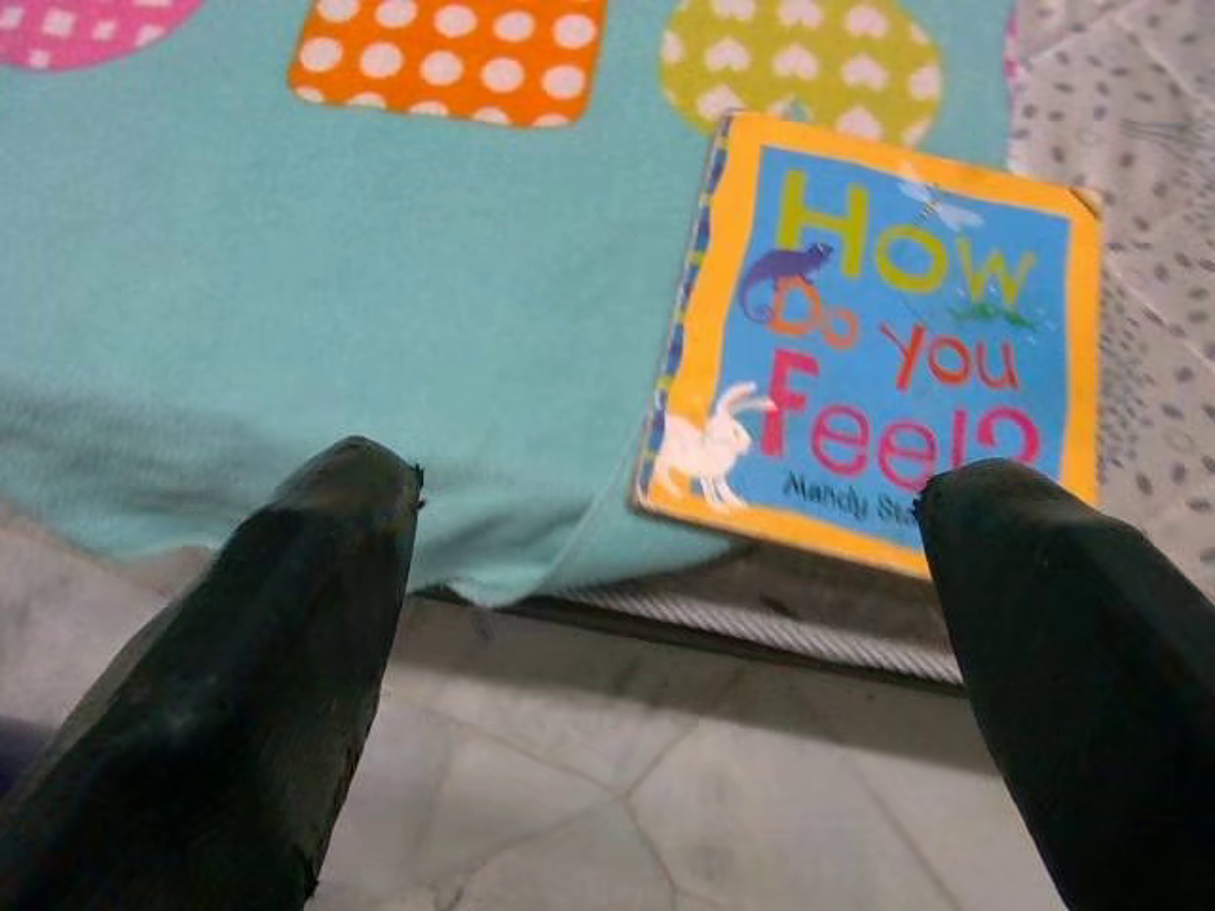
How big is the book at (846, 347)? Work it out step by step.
Real size ~ 14.4 cm
Edge pixels: (677, 307), (1094, 408)
Size in pixels = sqrt((1094 - 677)**2 + (408 - 307)**2) = 429 px
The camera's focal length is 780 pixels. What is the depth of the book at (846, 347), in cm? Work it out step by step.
Distance from the camera = focal length * real size / size in pixels = 780 * 14.4 / 429 = 26.2 cm
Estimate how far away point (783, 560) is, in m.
0.281
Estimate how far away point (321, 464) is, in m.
0.088
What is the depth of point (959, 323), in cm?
26.7
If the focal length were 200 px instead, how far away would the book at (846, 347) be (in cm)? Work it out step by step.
Distance from the camera = focal length * real size / size in pixels = 200 * 14.4 / 429 = 6.7 cm
